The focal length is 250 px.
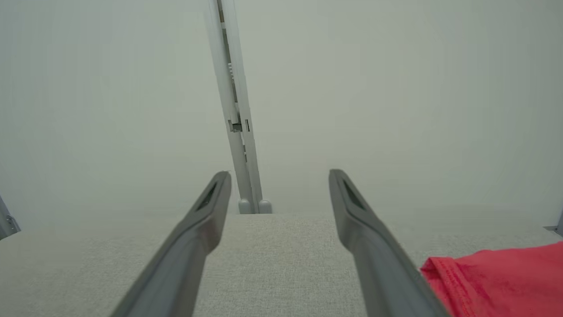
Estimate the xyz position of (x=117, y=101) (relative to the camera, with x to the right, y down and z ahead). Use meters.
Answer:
(-0.513, -0.177, 0.734)

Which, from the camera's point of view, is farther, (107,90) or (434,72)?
(107,90)

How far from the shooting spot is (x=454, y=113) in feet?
2.159

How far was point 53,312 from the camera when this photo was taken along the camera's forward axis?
0.936 ft

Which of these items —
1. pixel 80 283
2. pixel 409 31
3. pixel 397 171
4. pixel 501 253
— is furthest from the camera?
pixel 397 171

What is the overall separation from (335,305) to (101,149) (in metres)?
0.870

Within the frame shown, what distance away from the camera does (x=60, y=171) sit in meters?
0.833

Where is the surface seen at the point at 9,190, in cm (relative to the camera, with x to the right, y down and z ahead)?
(-108.4, 12.9, 88.2)

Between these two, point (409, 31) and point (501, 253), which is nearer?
point (501, 253)

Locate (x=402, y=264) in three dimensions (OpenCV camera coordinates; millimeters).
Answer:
(32, 28, 65)

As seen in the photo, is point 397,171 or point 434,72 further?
point 397,171

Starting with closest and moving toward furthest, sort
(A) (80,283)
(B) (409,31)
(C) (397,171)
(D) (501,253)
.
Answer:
(D) (501,253) < (A) (80,283) < (B) (409,31) < (C) (397,171)

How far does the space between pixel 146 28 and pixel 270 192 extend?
1.957 feet

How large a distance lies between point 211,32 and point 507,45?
0.749 m

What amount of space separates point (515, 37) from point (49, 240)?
1.146m

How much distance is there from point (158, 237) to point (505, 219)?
592mm

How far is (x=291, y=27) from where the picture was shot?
0.623 meters

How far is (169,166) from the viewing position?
792mm

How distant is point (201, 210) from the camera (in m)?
0.087

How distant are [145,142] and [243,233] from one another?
0.546 m

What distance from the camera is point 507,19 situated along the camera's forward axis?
0.579 meters

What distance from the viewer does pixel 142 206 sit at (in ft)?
2.796

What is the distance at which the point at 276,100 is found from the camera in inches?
26.94
